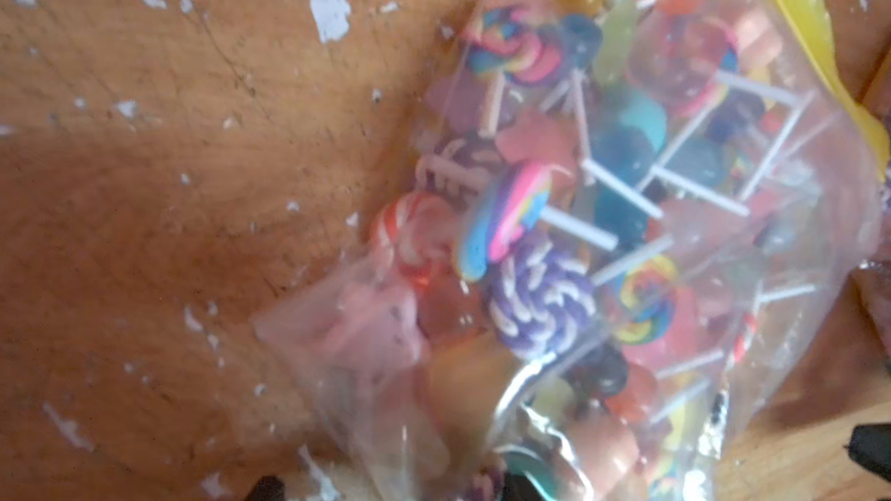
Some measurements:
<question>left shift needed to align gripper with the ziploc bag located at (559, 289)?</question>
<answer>no</answer>
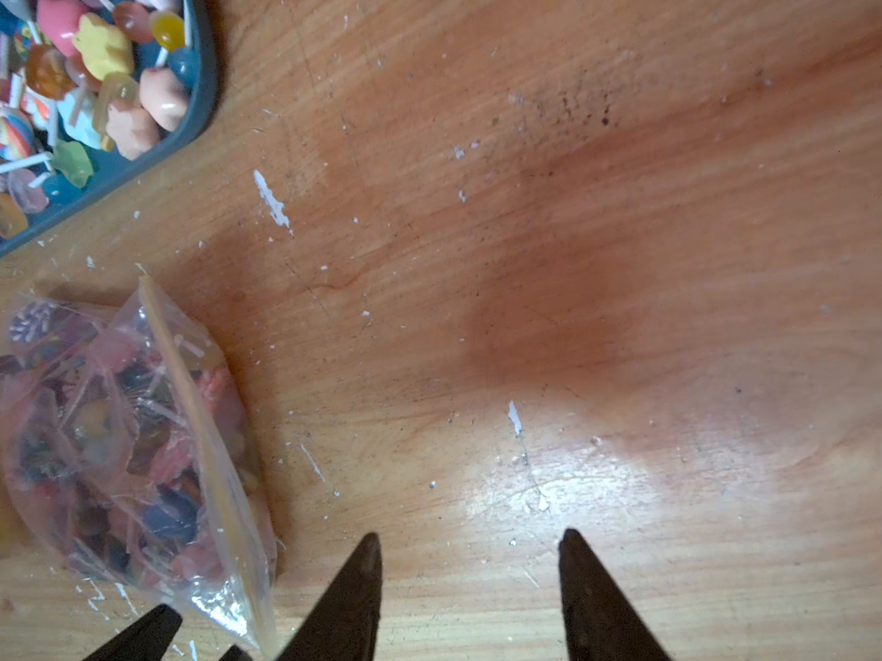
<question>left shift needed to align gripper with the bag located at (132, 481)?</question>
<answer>yes</answer>
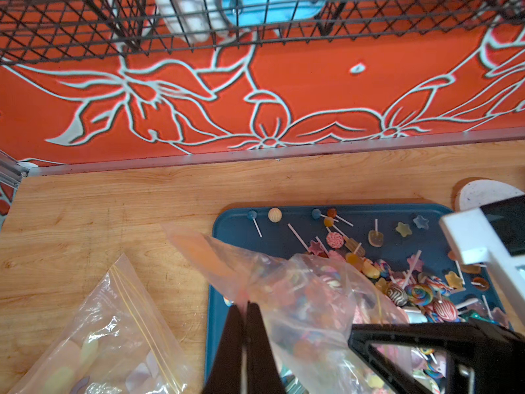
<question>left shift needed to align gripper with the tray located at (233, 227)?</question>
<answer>yes</answer>
